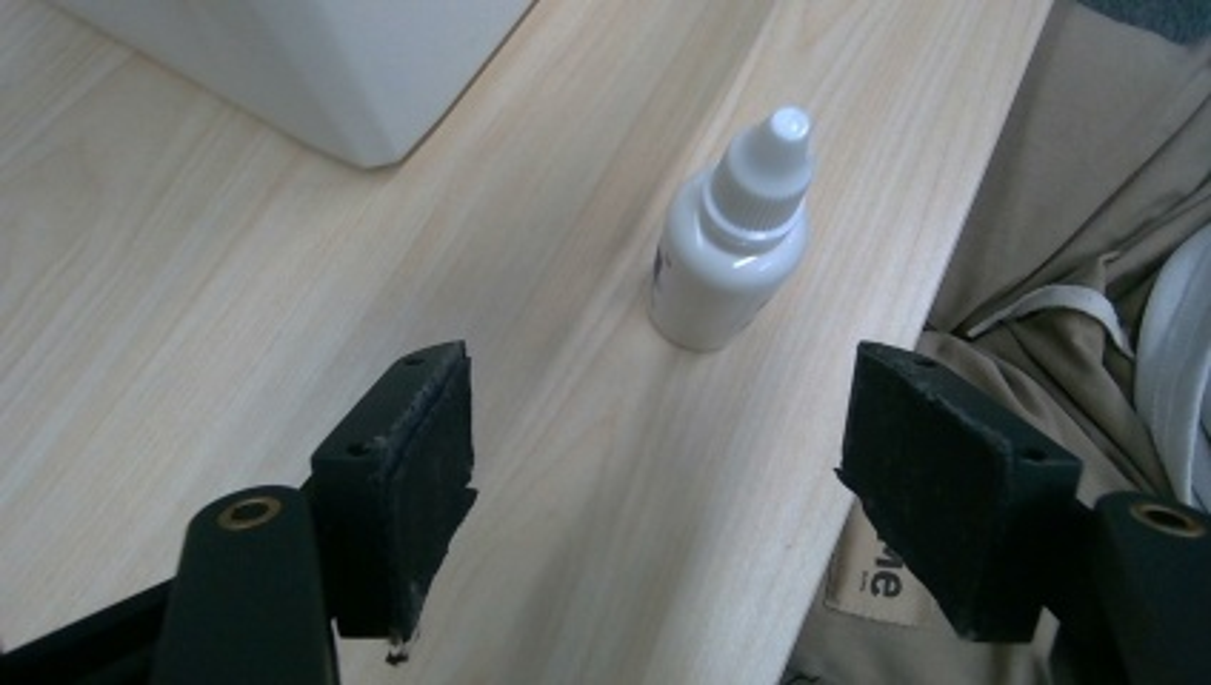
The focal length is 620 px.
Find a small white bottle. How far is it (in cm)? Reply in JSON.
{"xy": [732, 241], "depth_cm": 12.1}
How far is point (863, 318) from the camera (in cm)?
18.1
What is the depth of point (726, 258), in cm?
12.6
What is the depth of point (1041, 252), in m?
0.319
